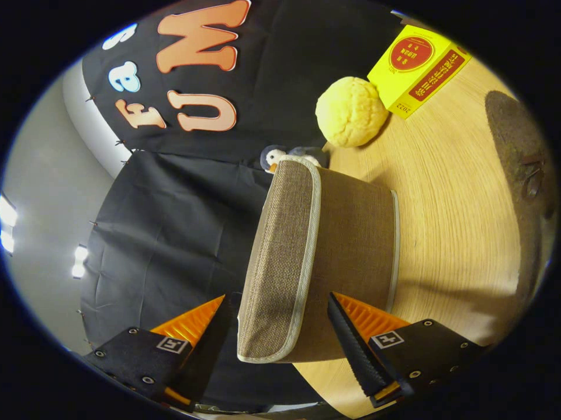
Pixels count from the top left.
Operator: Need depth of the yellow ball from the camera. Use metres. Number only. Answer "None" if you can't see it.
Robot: 0.267
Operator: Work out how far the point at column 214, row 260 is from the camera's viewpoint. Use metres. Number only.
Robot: 0.919
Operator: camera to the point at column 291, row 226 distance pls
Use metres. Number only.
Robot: 0.166
